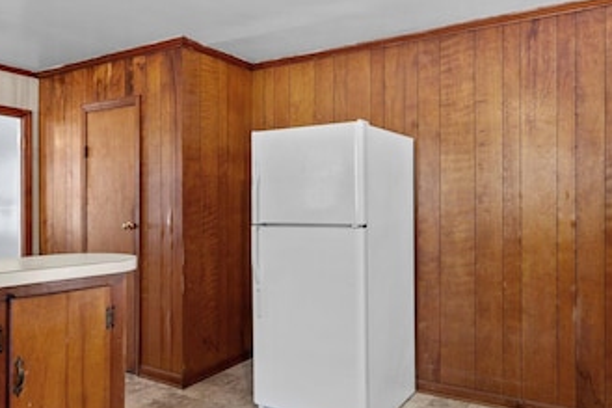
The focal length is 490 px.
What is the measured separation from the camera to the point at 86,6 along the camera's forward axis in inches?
119

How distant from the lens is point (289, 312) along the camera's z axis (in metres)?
2.90

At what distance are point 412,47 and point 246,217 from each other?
1.90 m

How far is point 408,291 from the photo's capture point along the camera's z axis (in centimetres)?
321

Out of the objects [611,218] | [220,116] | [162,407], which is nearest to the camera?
[611,218]

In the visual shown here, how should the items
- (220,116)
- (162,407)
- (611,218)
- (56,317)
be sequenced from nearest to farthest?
1. (56,317)
2. (611,218)
3. (162,407)
4. (220,116)

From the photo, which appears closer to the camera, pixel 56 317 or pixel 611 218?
pixel 56 317

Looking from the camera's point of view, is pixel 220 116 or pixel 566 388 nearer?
pixel 566 388

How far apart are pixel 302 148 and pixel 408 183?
833 millimetres

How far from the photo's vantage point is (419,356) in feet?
10.9

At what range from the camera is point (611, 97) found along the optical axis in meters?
2.70

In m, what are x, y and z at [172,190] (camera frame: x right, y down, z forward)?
(-0.97, -0.10, 3.61)

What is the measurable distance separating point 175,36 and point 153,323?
2.11 m

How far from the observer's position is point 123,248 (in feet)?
12.7

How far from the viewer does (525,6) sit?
287 cm

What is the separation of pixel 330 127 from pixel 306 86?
4.03 feet

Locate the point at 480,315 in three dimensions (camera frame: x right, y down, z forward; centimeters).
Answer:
(115, 72, 311)

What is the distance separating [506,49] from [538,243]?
1232 mm

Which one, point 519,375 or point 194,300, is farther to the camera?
point 194,300

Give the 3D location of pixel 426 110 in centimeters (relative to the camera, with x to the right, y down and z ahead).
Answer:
(85, -64, 331)

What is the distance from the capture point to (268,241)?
2.96 metres

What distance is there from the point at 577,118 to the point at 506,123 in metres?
0.40

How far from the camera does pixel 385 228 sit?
2896 millimetres
